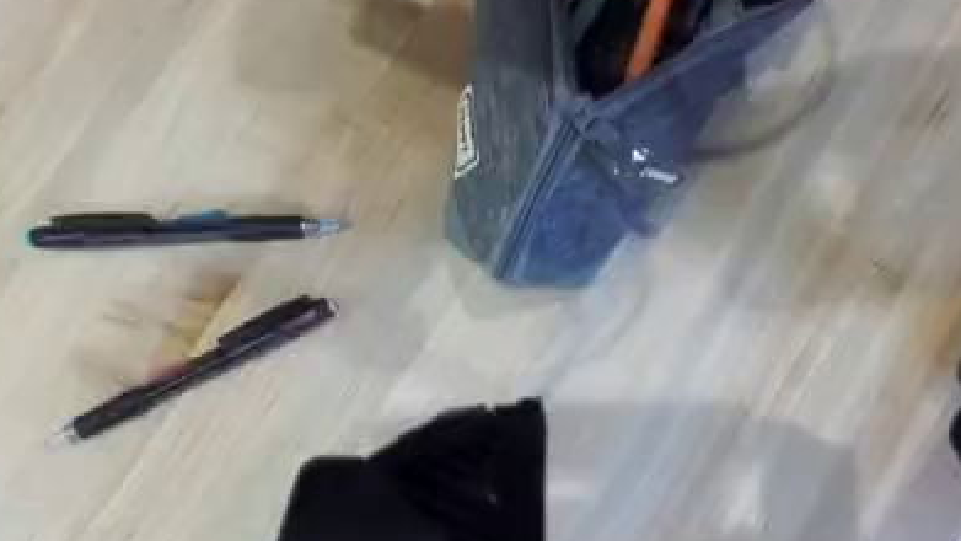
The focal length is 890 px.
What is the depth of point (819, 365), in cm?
43.3
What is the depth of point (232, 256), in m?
0.430
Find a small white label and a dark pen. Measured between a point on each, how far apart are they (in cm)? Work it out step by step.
Small white label: at (465, 102), depth ≈ 39.9 cm
Dark pen: at (296, 318), depth ≈ 41.9 cm
Offset in the image plane ≈ 12.5 cm
Depth offset = 41.9 - 39.9 = 2.0 cm
Straight-line distance = √(offset in the image plane² + depth offset²) = √(12.5² + 2.0²) = 12.7 cm
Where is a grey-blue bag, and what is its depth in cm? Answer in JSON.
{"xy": [568, 158], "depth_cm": 35.1}
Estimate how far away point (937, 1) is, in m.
0.460
